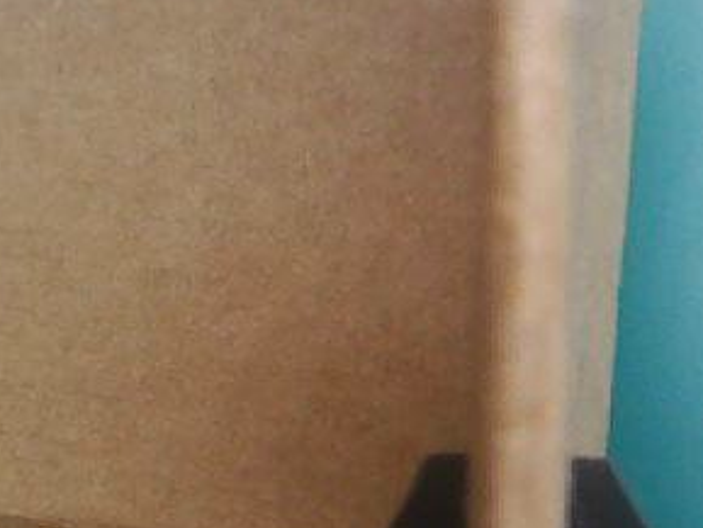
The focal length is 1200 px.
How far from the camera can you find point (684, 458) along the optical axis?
277 millimetres

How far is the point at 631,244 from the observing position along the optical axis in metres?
0.28

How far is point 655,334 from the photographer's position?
11.08 inches

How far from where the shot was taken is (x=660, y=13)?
11.38 inches

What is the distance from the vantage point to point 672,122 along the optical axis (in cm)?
28.5
